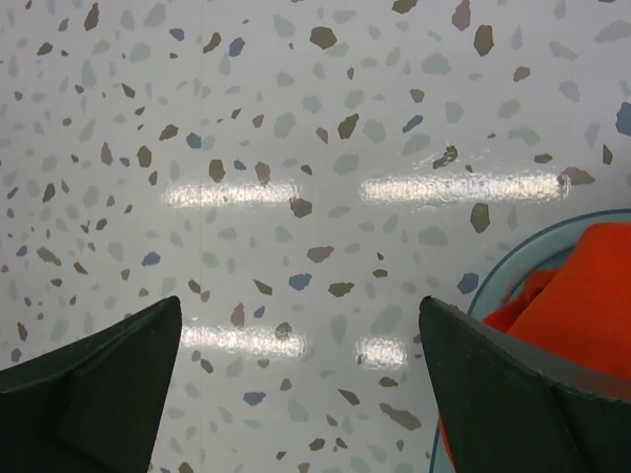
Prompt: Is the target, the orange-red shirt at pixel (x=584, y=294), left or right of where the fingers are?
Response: Right.

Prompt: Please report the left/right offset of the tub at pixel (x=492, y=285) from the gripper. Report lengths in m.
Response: 0.100 metres to the right.

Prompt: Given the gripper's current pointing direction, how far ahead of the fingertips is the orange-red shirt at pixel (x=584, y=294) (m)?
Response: 0.017 metres.

